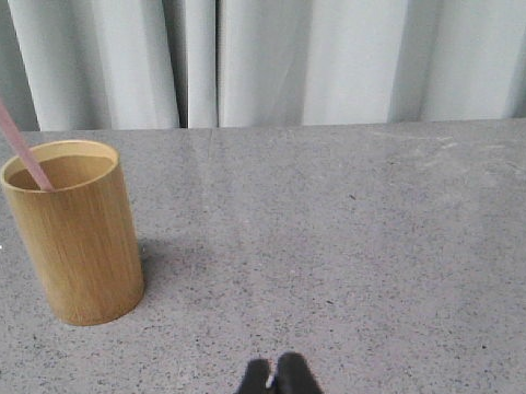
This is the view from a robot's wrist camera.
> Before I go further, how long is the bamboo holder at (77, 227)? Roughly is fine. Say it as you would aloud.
one hundred forty-seven millimetres
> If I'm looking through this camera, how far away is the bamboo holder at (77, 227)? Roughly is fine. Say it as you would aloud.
three hundred eighty-two millimetres
